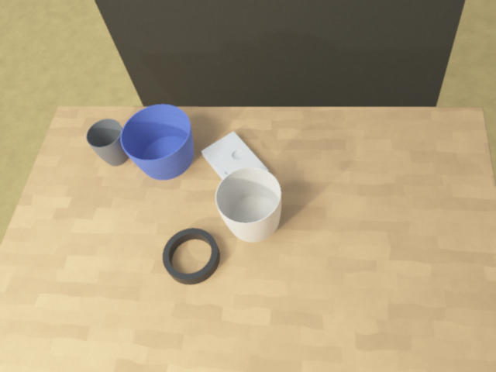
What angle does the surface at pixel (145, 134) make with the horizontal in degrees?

80

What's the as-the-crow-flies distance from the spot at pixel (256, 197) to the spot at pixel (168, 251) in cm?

19.1

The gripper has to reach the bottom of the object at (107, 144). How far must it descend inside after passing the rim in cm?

7.4

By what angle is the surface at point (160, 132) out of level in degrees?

79

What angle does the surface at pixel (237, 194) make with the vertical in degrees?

8

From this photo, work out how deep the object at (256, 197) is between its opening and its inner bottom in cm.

8.1

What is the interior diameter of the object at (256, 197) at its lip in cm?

10.9

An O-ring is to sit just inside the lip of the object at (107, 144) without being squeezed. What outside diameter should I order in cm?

7.0

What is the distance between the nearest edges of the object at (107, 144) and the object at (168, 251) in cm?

21.6

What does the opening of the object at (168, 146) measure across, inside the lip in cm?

13.3

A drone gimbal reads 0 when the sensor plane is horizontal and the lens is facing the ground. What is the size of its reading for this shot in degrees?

33

